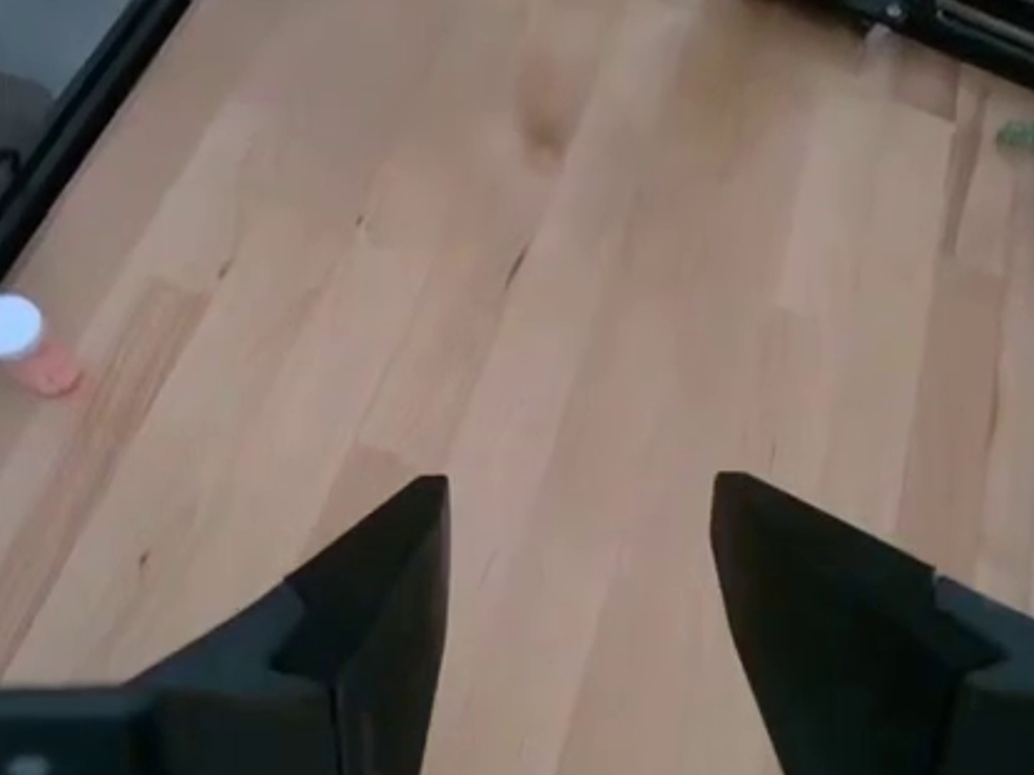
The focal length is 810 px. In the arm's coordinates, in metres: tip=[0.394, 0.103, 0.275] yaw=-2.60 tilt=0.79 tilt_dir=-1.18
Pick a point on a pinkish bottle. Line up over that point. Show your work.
Pinkish bottle: pixel (11, 340)
Spot straight below the gripper: (447, 665)
Gap right in the picture ≈ -0.188 m
Gap up in the picture ≈ 0.116 m
Picture right, in the arm's axes = (cos(yaw), sin(yaw)) = (cos(-2.60), sin(-2.60)) = (-0.857, -0.516)
Picture up, in the arm's axes = (-sin(yaw), cos(yaw)) = (0.516, -0.857)
Move = gap right * picture right + gap up * picture up = -0.188 * (-0.857, -0.516) + 0.116 * (0.516, -0.857) = (0.221, -0.002) m
Target = tip + move = (0.394, 0.103) + (0.221, -0.002) = (0.615, 0.101) m
Distance to move = sqrt(0.221^2 + (-0.002)^2) = 0.221 m
Lined up before moving (within 0.02 m)? 0.221 >= 0.02, so no
